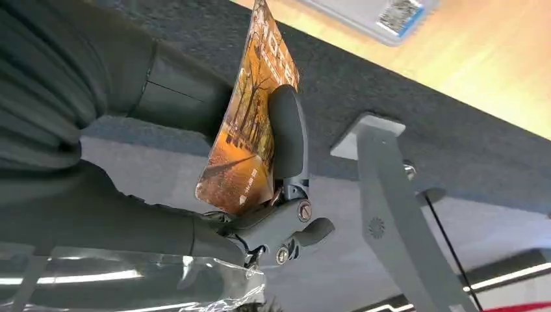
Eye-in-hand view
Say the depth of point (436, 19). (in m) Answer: 0.212
